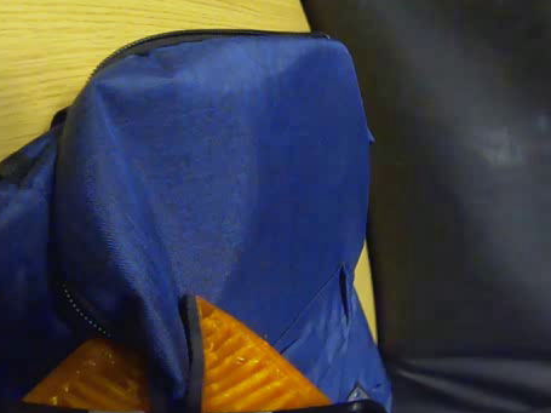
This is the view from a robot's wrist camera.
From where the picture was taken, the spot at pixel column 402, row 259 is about 681 mm away.
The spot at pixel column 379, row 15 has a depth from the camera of 459 mm.
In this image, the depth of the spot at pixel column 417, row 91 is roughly 499 mm.
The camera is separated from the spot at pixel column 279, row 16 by 427 mm.
